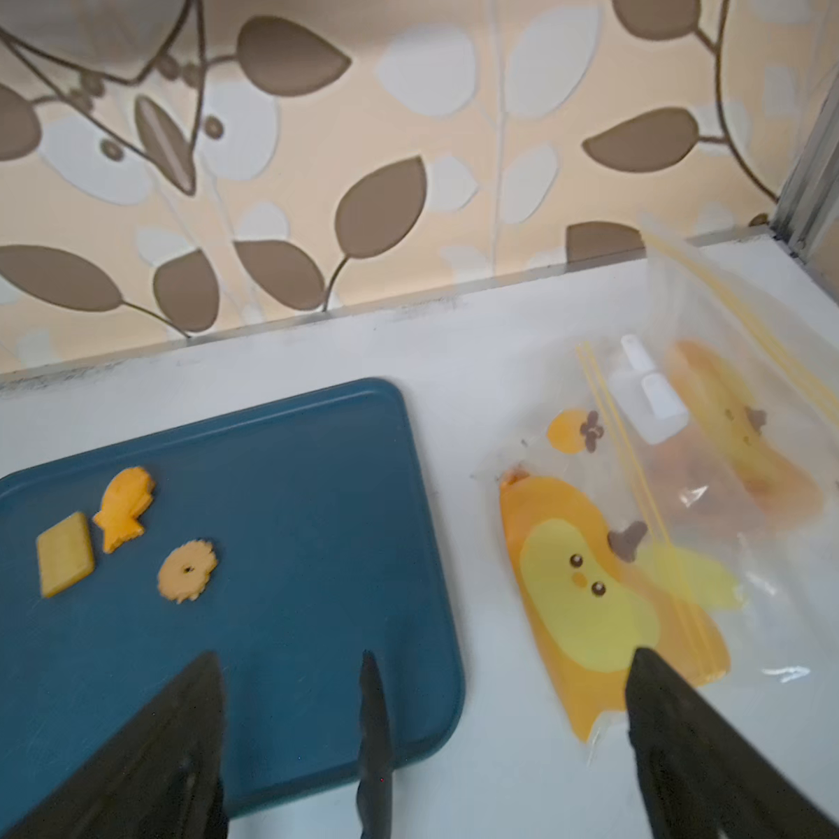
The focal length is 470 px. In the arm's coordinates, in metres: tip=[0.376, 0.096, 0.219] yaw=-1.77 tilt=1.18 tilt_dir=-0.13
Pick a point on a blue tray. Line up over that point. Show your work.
Blue tray: at (22, 677)
Going straight down, the gripper lands at: (482, 783)
Gap right in the picture ≈ -0.306 m
Gap up in the picture ≈ 0.055 m
Picture right, in the arm's axes = (cos(yaw), sin(yaw)) = (cos(-1.77), sin(-1.77)) = (-0.198, -0.980)
Picture up, in the arm's axes = (-sin(yaw), cos(yaw)) = (0.980, -0.198)
Move = gap right * picture right + gap up * picture up = -0.306 * (-0.198, -0.980) + 0.055 * (0.980, -0.198) = (0.114, 0.289) m
Goal = tip + move = (0.376, 0.096) + (0.114, 0.289) = (0.490, 0.385) m
Length of the move = sqrt(0.114^2 + 0.289^2) = 0.311 m
Lined up before the move (within 0.02 m)? 0.311 >= 0.02, so no
